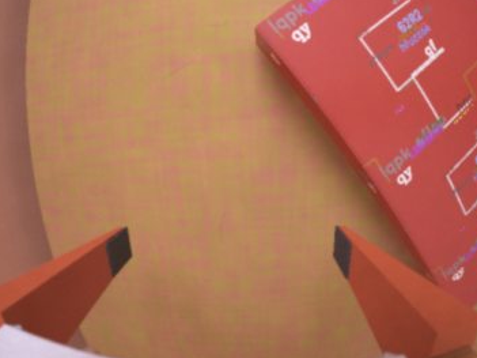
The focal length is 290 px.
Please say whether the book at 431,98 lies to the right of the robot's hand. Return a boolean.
true
